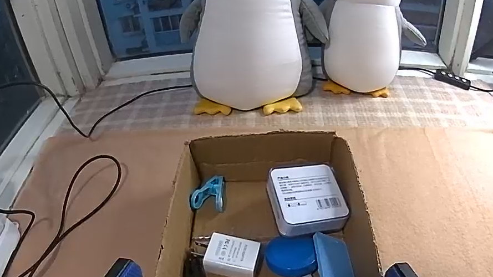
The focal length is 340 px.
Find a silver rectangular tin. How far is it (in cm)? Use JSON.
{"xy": [308, 199], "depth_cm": 32.2}
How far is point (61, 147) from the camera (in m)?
0.476
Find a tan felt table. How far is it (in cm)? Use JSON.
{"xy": [484, 189], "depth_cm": 36.8}
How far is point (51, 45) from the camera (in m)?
0.498
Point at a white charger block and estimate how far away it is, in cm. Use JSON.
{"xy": [233, 254], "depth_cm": 30.3}
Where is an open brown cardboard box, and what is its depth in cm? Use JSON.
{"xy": [360, 214], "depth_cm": 29.3}
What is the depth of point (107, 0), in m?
0.533
